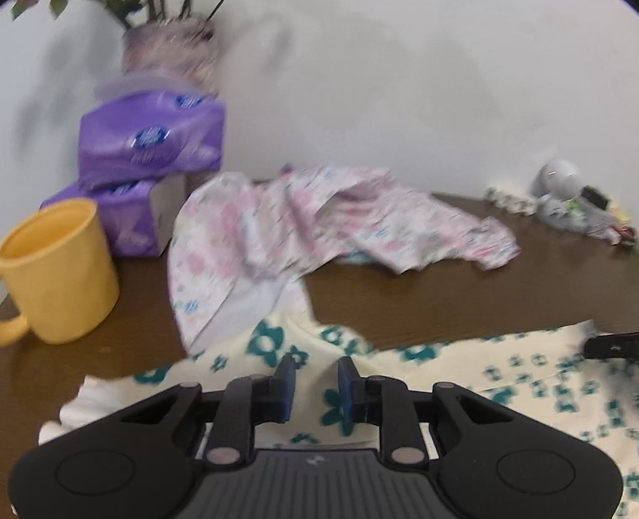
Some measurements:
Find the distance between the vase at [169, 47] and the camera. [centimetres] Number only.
26.3

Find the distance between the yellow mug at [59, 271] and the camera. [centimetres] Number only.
15.7

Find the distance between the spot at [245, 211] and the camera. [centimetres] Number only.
21.8

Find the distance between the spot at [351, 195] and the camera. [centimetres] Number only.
30.2

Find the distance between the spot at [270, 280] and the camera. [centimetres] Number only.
22.6

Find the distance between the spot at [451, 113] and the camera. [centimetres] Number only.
45.4

